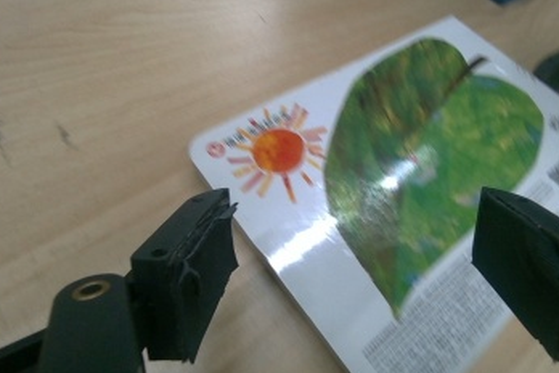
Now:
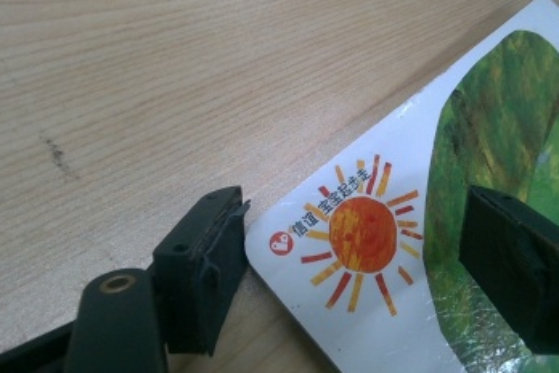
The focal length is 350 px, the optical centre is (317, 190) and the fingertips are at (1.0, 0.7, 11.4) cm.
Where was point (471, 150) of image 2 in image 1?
[375, 107]
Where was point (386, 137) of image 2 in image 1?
[306, 93]
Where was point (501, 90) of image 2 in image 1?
[406, 73]
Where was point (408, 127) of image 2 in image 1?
[324, 89]
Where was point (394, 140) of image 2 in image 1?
[311, 96]
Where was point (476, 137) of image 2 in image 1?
[380, 99]
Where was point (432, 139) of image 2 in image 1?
[342, 98]
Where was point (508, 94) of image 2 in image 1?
[412, 75]
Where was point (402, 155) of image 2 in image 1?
[317, 105]
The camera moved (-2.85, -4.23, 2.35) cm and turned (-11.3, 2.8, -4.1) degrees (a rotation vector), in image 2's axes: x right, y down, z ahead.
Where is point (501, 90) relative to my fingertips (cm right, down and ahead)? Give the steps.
Match in image 1: (406, 73)
Lens distortion: small
Without the rotation = (406, 73) rotated by (11.3, -2.8, 4.1) degrees = (406, -1)
Disparity in x = 406 - 501 = -95 px
Pixels from centre = 406 - 317 = 89 px
Depth = (focal length * move right - pixels from centre * move ahead) / disparity = (350 * (-2.85) - 89 * 2.35) / (-95) = (-997.5 - 209.15) / (-95) = -1206.65 / (-95) = 12.7 cm
Right of the camera = (x - centre x) * depth / focal length = (501 - 317) * 12.7 / 350 = 6.7 cm
Down from the camera = (y - centre y) * depth / focal length = (90 - 190) * 12.7 / 350 = -3.6 cm
From the fingertips = (right, down, depth) - fingertips = (6.7, -3.6, 12.7) - (1.0, 0.7, 11.4) = (5.7, -4.3, 1.3) cm
Between the fingers? no
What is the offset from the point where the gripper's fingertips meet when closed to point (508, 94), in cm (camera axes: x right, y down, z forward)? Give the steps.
Match in image 1: (412, 75)
Lens distortion: small
Without the rotation = (412, 75) rotated by (11.3, -2.8, 4.1) degrees = (412, 2)
Disparity in x = 412 - 508 = -96 px
Pixels from centre = 412 - 317 = 95 px
Depth = (focal length * move right - pixels from centre * move ahead) / disparity = (350 * (-2.85) - 95 * 2.35) / (-96) = (-997.5 - 223.25) / (-96) = -1220.75 / (-96) = 12.7 cm
Right of the camera = (x - centre x) * depth / focal length = (508 - 317) * 12.7 / 350 = 6.9 cm
Down from the camera = (y - centre y) * depth / focal length = (94 - 190) * 12.7 / 350 = -3.5 cm
From the fingertips = (right, down, depth) - fingertips = (6.9, -3.5, 12.7) - (1.0, 0.7, 11.4) = (5.9, -4.2, 1.3) cm
Between the fingers? no
